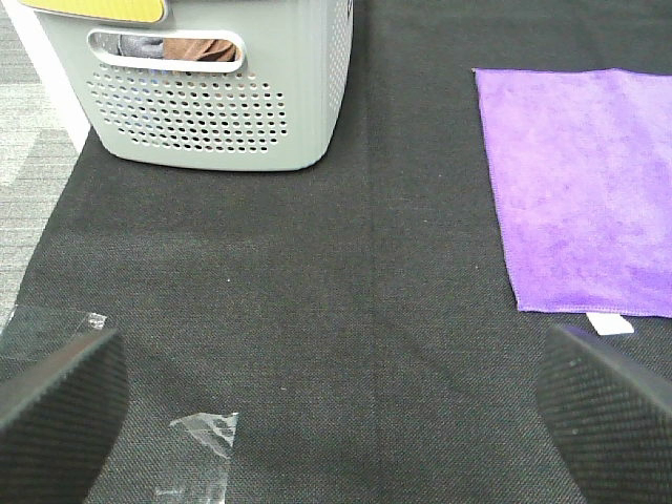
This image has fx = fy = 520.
The camera sees the brownish cloth at (198, 47) at a depth of 523 mm.
In this photo, of pixel (306, 380) and pixel (114, 280), the one closer to the camera is pixel (306, 380).
Pixel (113, 59) appears at a camera distance of 402 mm.
